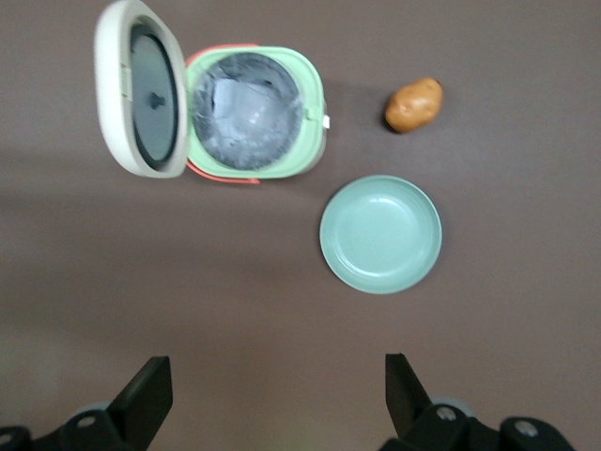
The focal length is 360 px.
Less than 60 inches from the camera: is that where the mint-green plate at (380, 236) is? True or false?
True.
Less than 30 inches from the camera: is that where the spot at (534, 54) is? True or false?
True.
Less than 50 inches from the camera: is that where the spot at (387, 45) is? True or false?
True.
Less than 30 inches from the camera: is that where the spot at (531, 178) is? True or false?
True.
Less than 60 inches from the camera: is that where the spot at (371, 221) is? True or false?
True.
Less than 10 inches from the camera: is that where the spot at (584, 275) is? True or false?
False.
